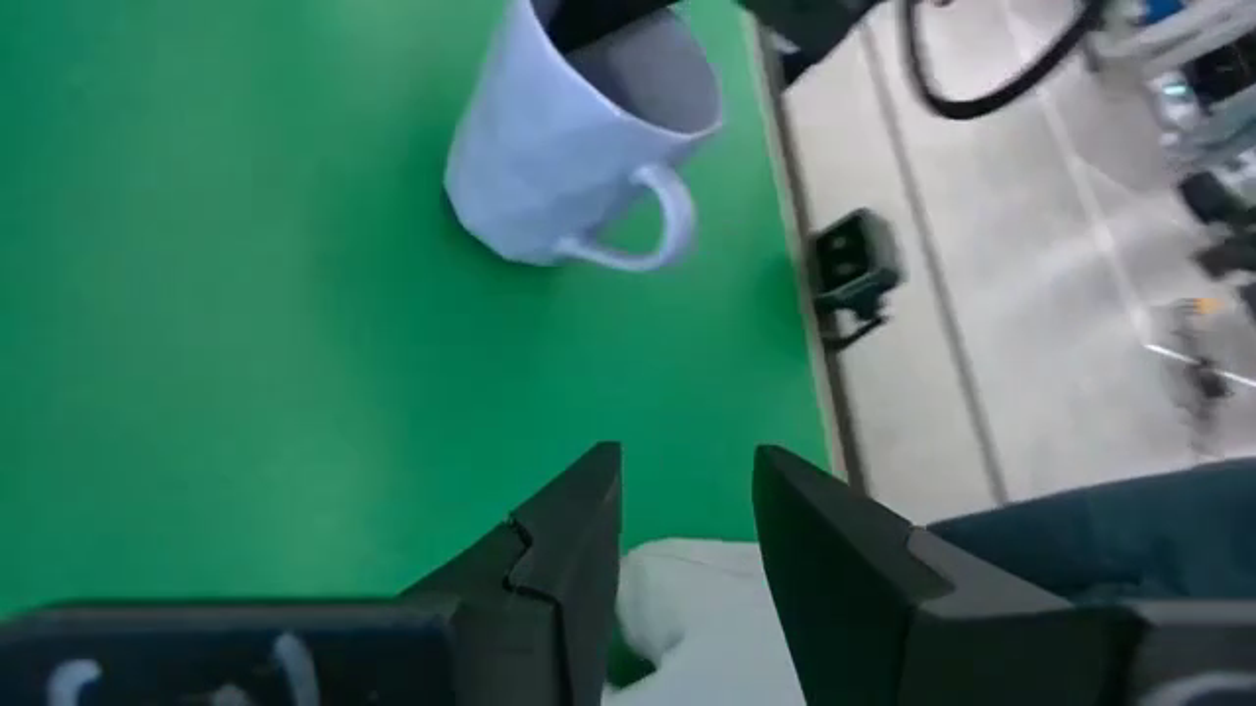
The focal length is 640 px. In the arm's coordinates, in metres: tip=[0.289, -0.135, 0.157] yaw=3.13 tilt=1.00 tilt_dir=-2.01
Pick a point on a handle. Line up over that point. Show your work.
Handle: at (656, 175)
Where the gripper would land: (417, 603)
Error right in the picture: about 0.034 m
Error up in the picture: about 0.140 m
Picture right, in the arm's axes = (cos(yaw), sin(yaw)) = (cos(3.13), sin(3.13)) = (-1.000, 0.012)
Picture up, in the arm's axes = (-sin(yaw), cos(yaw)) = (-0.012, -1.000)
Move = error right * picture right + error up * picture up = 0.034 * (-1.000, 0.012) + 0.140 * (-0.012, -1.000) = (-0.036, -0.140) m
Target = tip + move = (0.289, -0.135) + (-0.036, -0.140) = (0.253, -0.275) m
Length of the move = sqrt((-0.036)^2 + (-0.140)^2) = 0.145 m
Already lined up (within 0.02 m)? 0.145 >= 0.02, so no
